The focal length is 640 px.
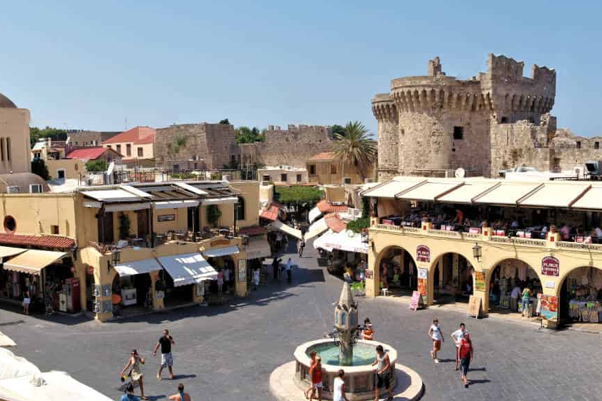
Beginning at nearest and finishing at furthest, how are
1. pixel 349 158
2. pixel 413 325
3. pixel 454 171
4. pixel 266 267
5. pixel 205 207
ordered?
pixel 413 325, pixel 205 207, pixel 266 267, pixel 454 171, pixel 349 158

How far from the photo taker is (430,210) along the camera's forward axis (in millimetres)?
28337

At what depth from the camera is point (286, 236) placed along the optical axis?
140 ft

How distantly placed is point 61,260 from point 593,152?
1089 inches

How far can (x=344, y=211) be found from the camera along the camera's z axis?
4280cm

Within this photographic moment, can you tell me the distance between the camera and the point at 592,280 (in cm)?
2256

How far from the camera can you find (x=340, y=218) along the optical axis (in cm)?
3687

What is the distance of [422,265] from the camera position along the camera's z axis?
2508 centimetres

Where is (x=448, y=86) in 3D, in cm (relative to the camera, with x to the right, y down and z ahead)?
(925, -718, 4028)

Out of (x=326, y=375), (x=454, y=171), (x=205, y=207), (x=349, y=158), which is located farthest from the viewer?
(x=349, y=158)

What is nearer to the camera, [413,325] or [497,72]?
[413,325]

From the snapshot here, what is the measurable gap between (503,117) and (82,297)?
2820cm

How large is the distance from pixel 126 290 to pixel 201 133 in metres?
47.9

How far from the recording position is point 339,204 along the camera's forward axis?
46.3m

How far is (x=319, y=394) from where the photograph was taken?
1478 cm

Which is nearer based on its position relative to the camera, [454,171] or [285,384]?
[285,384]

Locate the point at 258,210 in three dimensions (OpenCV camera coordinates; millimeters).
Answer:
(-2192, 518, 32733)

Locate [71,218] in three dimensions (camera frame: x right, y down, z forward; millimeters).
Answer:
(-8680, 694, 23892)

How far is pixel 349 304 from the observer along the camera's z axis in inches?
623

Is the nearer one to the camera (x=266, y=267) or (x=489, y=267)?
(x=489, y=267)

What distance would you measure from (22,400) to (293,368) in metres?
9.12

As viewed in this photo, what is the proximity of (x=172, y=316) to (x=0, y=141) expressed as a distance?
20.3 metres

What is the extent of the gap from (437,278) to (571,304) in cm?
659
